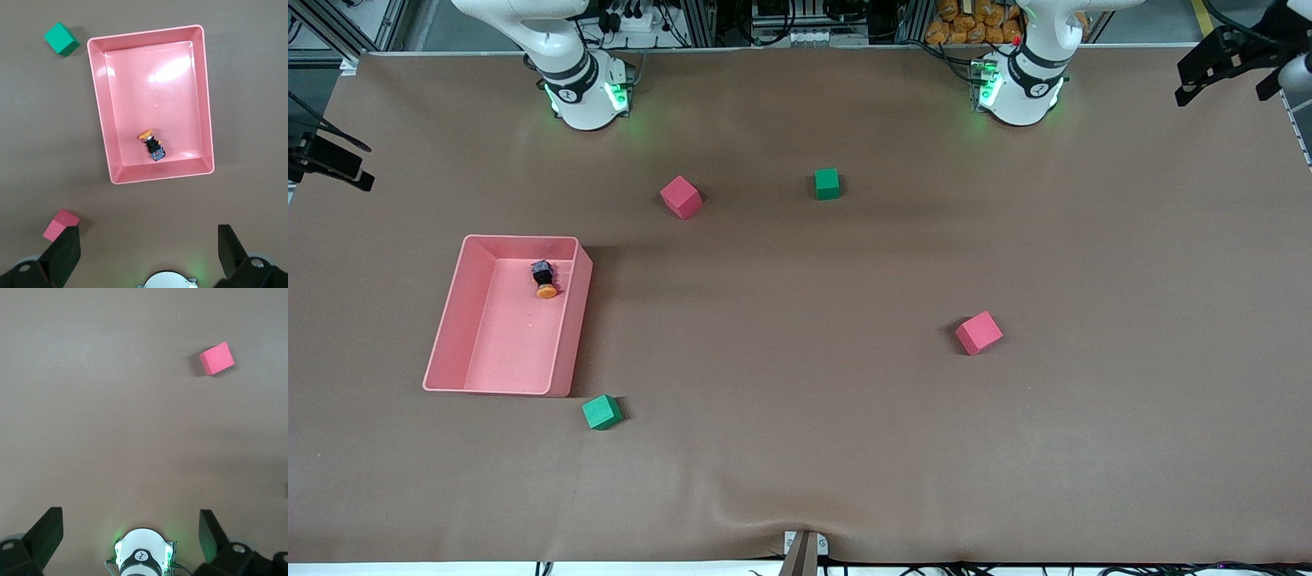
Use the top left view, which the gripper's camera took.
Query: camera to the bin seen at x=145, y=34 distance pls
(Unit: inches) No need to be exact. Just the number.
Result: 19
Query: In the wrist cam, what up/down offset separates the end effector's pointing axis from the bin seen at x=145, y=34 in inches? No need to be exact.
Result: up: 10
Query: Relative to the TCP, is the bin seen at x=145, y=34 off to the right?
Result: no
